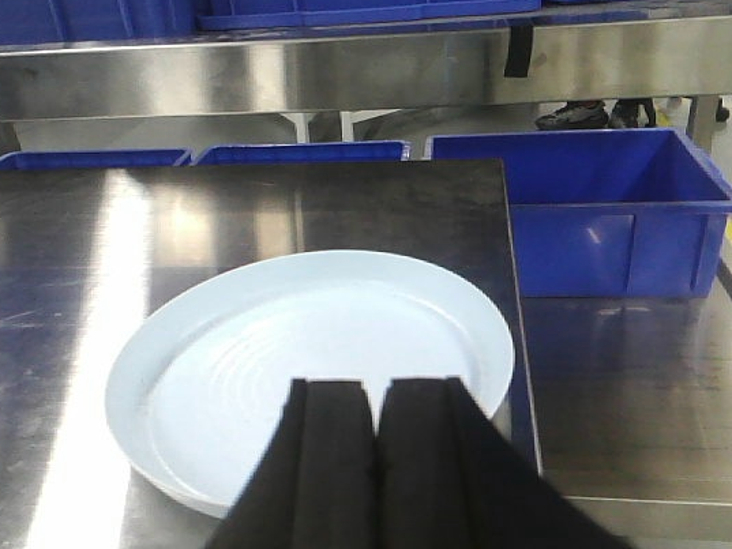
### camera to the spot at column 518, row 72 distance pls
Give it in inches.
Looks like 20.2 in.

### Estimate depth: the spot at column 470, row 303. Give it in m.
That's 0.343 m.

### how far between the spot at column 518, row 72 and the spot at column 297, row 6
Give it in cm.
Just about 29.1 cm.

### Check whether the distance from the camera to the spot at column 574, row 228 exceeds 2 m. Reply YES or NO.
NO

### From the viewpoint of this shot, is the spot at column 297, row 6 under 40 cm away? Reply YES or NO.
NO

